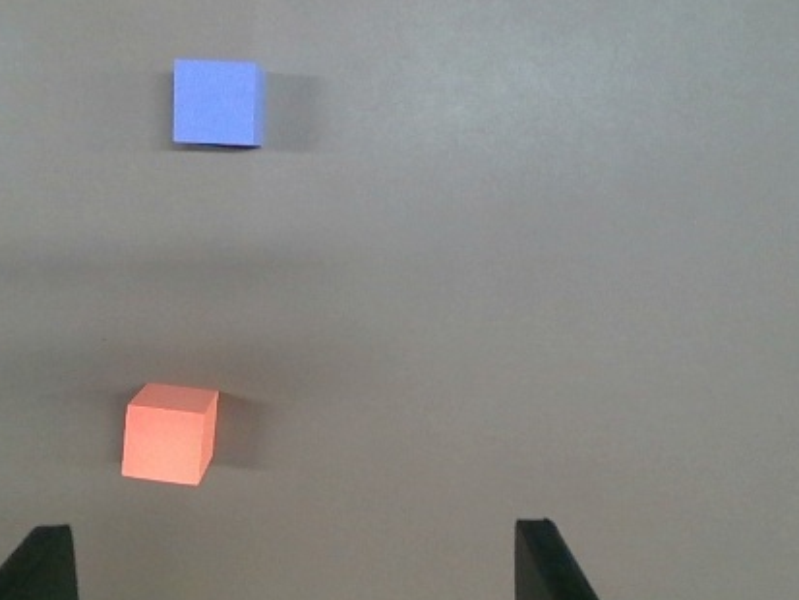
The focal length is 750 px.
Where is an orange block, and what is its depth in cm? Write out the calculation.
Pixel: (171, 436)
Opposite edges: (164, 483), (174, 385)
Size in pixels = sqrt((174 - 164)^2 + (483 - 385)^2) = 99 px
True size: about 8.0 cm
Distance = focal length * true size / size in pixels = 750 * 8.0 / 99 = 60.6 cm
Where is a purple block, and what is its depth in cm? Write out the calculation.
Pixel: (219, 103)
Opposite edges: (173, 103), (266, 103)
Size in pixels = 266 - 173 = 93 px
True size: about 6.8 cm
Distance = focal length * true size / size in pixels = 750 * 6.8 / 93 = 54.8 cm
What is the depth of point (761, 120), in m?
0.60
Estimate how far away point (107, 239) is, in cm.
62.5
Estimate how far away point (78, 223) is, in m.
0.62
